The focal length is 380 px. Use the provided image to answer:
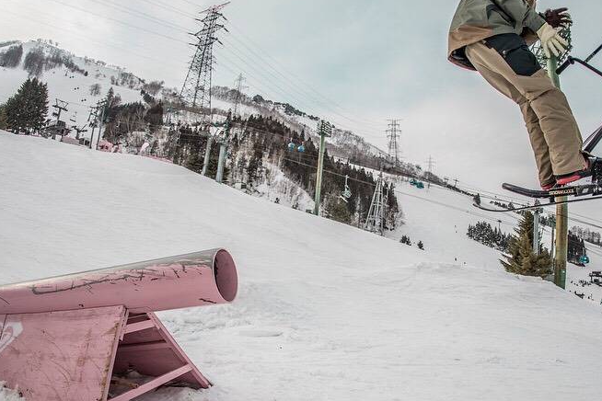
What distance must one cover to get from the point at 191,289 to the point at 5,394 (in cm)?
146

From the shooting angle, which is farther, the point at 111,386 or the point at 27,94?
the point at 27,94

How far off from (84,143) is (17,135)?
3036 cm

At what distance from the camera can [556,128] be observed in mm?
2451

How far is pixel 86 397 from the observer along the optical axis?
2.24 metres

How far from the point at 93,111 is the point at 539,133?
7531 centimetres

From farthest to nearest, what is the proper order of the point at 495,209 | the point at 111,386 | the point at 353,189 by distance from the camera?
the point at 353,189
the point at 495,209
the point at 111,386

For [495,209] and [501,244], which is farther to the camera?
[501,244]

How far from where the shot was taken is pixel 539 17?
2.47 metres

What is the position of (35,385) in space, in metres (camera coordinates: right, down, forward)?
(-1.62, 1.15, 2.39)

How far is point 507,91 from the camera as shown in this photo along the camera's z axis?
2672 mm

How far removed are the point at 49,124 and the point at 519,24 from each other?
7595 cm

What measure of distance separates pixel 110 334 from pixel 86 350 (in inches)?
7.9

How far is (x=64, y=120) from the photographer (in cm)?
8317

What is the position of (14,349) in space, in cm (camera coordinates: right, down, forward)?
(-186, 98, 255)

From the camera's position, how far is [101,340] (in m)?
2.30

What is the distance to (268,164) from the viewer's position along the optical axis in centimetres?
7192

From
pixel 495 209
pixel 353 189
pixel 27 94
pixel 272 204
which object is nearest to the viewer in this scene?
pixel 495 209

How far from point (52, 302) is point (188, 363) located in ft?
3.36

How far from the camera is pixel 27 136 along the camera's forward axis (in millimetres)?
17744

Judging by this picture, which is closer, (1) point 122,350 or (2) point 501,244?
(1) point 122,350

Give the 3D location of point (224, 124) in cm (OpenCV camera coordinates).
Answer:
(-565, -566, 2977)

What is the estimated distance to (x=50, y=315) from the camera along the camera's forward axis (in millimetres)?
2542
